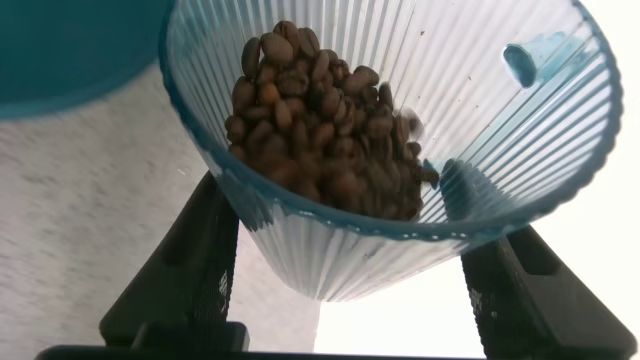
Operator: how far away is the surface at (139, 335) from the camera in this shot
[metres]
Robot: About 0.061 metres.
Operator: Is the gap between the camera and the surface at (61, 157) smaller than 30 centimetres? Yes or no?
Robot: Yes.
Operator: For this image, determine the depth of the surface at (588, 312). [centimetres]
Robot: About 7.0 centimetres.
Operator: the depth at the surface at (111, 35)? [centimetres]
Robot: About 11.6 centimetres.
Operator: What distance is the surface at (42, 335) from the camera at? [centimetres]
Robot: About 21.4 centimetres.
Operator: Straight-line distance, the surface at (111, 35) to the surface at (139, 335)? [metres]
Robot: About 0.107 metres.
